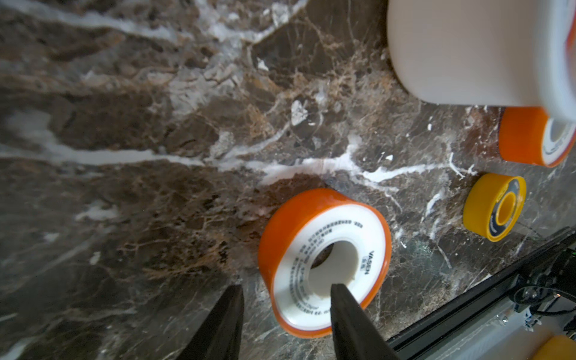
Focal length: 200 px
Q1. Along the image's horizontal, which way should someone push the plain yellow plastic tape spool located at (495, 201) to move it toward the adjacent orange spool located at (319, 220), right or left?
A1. left

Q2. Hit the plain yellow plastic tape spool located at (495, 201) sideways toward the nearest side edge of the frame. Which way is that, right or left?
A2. right

